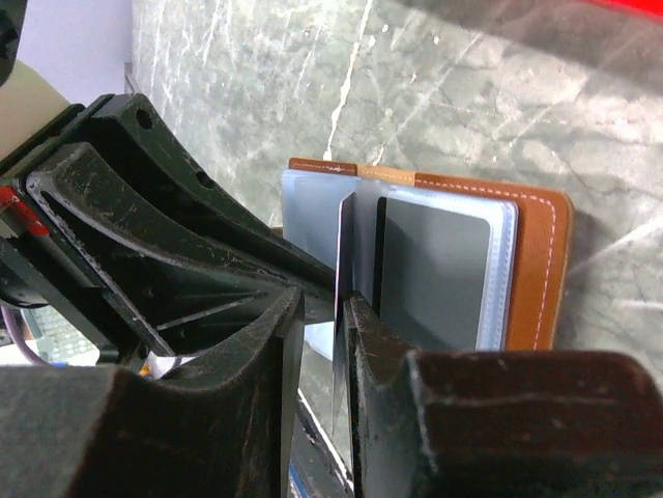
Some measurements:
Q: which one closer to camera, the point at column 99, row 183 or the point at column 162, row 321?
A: The point at column 99, row 183
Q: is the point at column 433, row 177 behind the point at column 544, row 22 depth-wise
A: Yes
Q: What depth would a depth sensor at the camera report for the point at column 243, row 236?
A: 176mm
